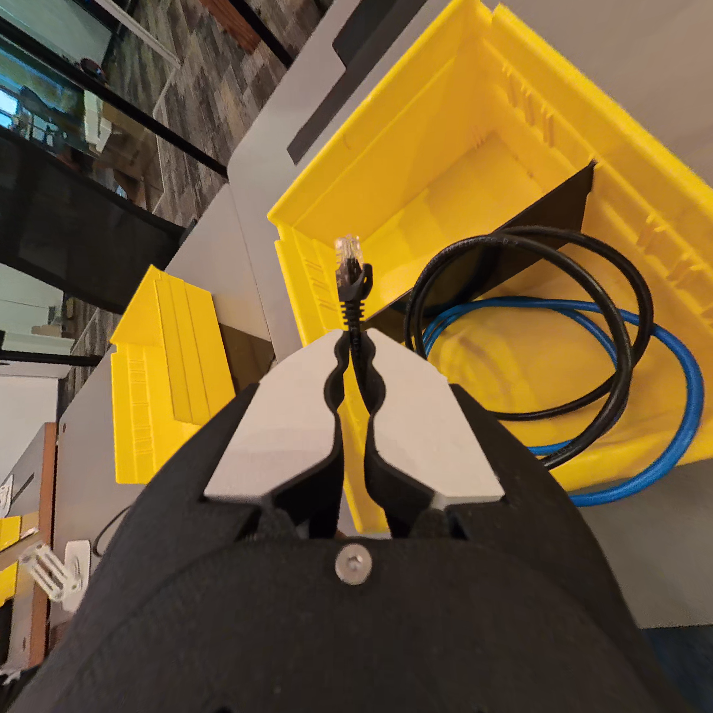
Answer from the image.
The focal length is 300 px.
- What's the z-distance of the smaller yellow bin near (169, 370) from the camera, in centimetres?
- It's 40.3 cm away.
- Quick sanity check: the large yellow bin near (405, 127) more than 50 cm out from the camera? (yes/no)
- No.
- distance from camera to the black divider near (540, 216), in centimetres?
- About 18.1 cm.
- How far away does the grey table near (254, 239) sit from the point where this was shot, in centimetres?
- I'd say 49.0 cm.
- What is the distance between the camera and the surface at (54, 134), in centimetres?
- Looks like 425.7 cm.
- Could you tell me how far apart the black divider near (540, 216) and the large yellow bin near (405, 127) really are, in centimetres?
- ~14.3 cm
